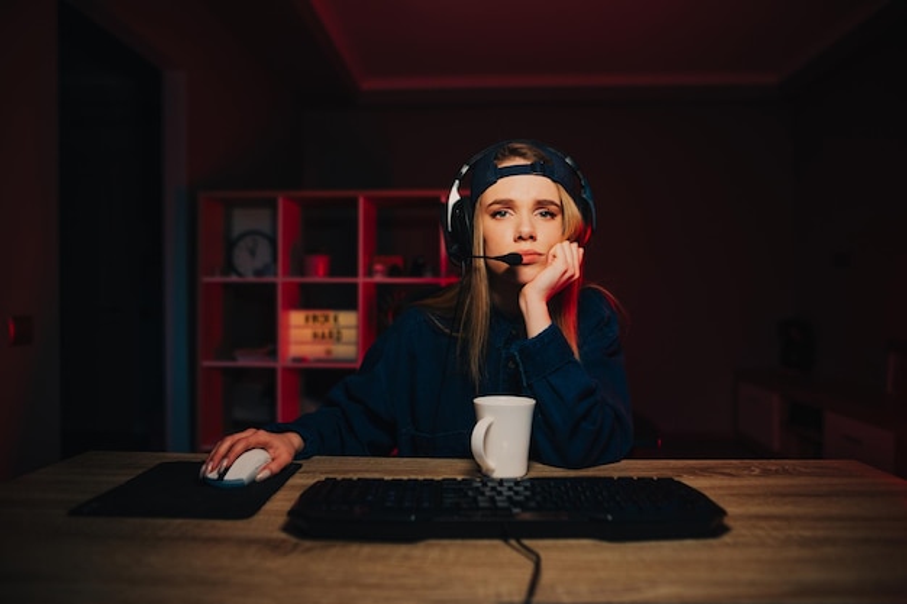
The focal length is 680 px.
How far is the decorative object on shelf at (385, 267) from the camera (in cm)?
339.1
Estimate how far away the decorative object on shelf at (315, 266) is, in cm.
336.7
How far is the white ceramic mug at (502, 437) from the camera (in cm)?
94.0
